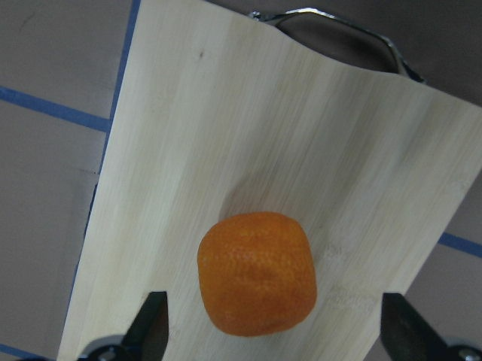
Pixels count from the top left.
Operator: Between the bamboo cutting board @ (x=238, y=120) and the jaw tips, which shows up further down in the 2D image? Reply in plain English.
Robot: The jaw tips are further down in the 2D image.
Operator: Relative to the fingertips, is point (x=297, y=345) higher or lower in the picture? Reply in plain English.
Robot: Point (x=297, y=345) is lower in the picture.
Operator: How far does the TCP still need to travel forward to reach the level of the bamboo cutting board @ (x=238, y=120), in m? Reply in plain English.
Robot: The forward distance from the fingertips along the gripper's axis to the bamboo cutting board @ (x=238, y=120) is 0.079 m.
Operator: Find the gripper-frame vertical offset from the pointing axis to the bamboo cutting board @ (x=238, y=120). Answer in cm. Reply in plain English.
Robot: The gripper's vertical error to the bamboo cutting board @ (x=238, y=120), expressed in its own frame, is 8.9 cm up.
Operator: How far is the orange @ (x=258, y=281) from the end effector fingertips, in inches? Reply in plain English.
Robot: From the end effector fingertips to the orange @ (x=258, y=281) it is 1.2 in.
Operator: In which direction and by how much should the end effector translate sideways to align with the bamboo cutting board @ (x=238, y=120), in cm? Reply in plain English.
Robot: To be in line with the bamboo cutting board @ (x=238, y=120), the fingertips should slide 1.6 cm to the left.
